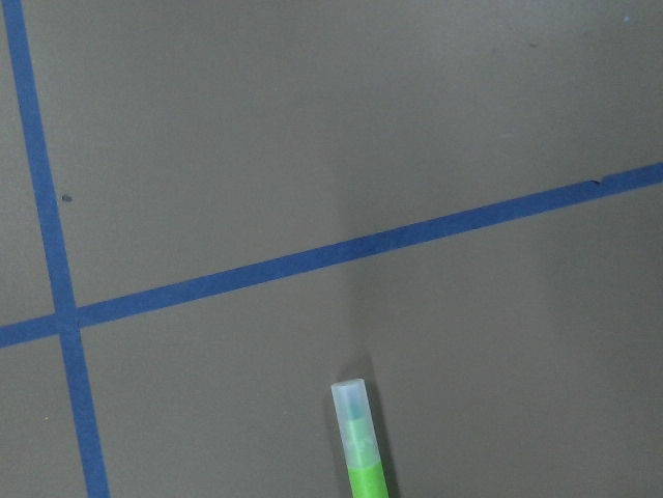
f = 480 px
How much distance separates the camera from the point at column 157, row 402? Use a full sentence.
The point at column 157, row 402 is at a depth of 9 in.
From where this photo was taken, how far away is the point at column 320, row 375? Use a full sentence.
In this image, the depth of the point at column 320, row 375 is roughly 9 in.
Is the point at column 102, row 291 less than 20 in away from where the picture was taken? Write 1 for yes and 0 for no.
1
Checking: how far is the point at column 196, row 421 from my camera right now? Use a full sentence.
The z-distance from the camera to the point at column 196, row 421 is 9 in.
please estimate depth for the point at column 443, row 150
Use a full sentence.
The point at column 443, row 150 appears at a camera distance of 10 in.
